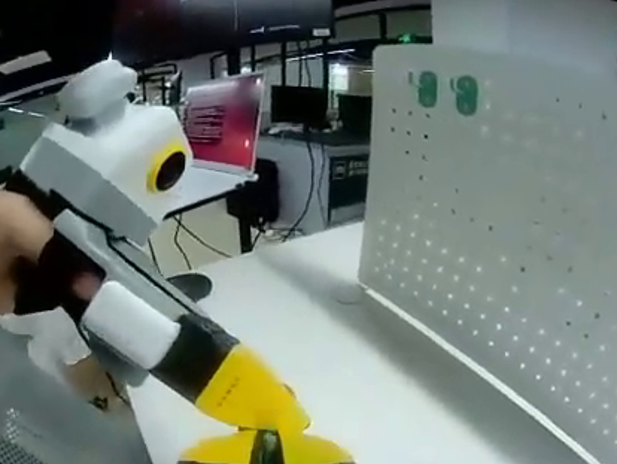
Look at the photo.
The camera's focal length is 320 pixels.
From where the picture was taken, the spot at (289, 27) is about 20.4 inches away.
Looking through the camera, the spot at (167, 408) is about 10.8 inches away.
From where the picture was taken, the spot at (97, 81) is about 4.3 inches away.
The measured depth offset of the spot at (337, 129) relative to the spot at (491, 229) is 109.9 inches.
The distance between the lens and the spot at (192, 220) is 114.5 inches.
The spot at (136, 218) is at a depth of 5.5 inches.
